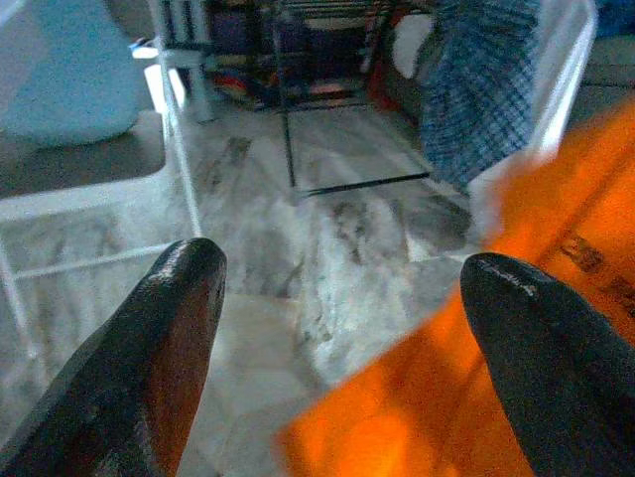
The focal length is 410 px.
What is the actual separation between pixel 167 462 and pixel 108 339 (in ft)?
0.08

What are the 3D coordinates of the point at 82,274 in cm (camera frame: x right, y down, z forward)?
(-62.0, 9.6, 104.7)

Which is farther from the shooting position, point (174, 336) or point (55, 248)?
point (55, 248)

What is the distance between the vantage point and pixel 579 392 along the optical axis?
60 mm

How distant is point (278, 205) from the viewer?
1300 mm

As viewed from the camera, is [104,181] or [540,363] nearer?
[540,363]

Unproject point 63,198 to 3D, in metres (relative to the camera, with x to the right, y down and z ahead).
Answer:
(-0.441, -0.069, 0.686)

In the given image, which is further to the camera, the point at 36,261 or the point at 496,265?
the point at 36,261

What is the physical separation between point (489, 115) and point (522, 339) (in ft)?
2.43

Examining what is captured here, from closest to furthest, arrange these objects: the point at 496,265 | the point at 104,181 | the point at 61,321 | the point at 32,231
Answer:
1. the point at 496,265
2. the point at 104,181
3. the point at 61,321
4. the point at 32,231

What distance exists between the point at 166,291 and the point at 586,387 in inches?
2.75

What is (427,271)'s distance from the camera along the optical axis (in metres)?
1.10

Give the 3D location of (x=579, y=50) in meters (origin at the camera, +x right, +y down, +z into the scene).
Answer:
(0.477, -0.343, 0.724)

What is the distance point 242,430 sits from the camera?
0.79 metres

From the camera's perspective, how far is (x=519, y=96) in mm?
674

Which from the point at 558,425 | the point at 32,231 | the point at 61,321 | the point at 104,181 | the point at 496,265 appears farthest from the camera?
the point at 32,231

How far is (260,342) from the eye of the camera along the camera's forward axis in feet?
3.02

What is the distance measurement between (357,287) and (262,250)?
0.29 meters

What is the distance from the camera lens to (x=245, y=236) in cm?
118.4

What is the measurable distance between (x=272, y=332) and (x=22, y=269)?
694 mm

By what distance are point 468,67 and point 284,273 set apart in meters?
0.65

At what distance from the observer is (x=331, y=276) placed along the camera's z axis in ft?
3.53

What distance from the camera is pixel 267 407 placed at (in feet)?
2.68
